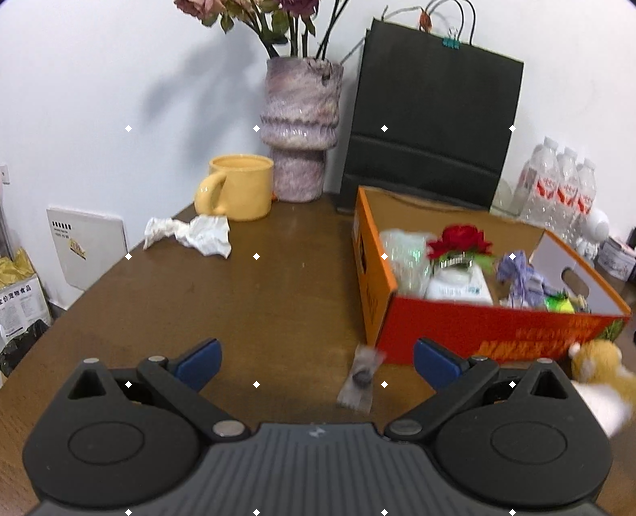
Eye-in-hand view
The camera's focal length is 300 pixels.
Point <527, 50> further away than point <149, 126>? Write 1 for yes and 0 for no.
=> 0
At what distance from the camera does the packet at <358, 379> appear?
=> 0.200 m
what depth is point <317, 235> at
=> 0.408 m
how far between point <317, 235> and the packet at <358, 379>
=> 0.240 m
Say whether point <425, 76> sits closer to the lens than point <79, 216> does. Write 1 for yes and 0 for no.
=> 1
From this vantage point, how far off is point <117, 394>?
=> 0.063 m
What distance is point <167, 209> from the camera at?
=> 0.671 m
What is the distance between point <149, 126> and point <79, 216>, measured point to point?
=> 0.414 m
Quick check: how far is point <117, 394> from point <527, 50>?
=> 0.718 m
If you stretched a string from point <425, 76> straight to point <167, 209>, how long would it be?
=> 0.627 m
